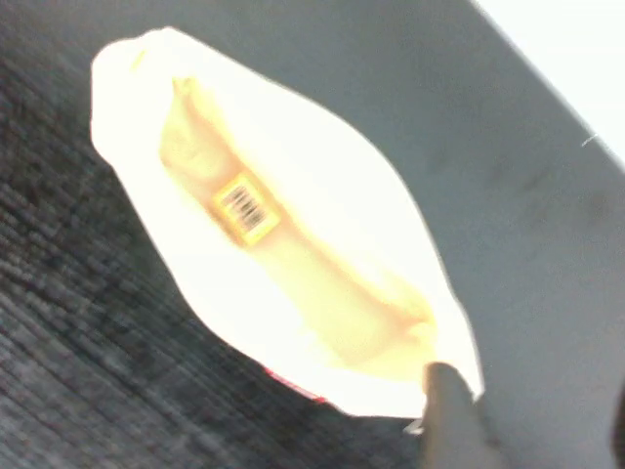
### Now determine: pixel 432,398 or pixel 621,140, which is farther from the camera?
pixel 621,140

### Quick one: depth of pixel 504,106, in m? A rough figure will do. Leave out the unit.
0.36

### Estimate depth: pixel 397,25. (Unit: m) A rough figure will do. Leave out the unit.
0.35

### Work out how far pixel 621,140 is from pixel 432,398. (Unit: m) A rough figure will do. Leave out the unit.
0.34

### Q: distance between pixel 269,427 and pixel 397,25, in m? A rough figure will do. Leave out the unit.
0.24

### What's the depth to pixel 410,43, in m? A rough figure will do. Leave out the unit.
0.35

